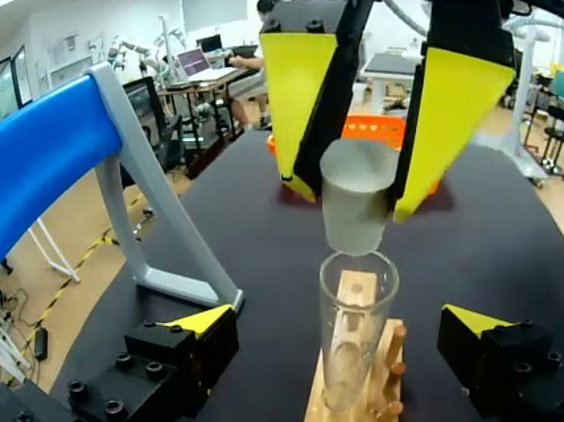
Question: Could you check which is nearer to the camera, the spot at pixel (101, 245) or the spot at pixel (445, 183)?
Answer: The spot at pixel (445, 183).

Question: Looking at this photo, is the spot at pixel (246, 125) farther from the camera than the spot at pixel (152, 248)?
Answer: Yes.

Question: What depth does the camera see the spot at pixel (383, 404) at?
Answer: Roughly 0.18 m.

